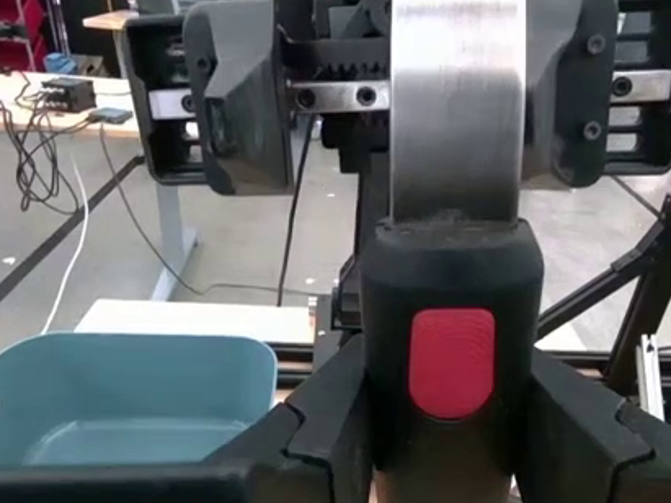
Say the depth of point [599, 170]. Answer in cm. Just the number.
15.8
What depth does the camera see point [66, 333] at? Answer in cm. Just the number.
58.1
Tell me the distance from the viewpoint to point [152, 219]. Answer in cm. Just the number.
304.1
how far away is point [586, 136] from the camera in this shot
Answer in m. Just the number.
0.153
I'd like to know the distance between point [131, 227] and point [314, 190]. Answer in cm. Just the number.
118.7
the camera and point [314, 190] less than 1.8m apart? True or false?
False.
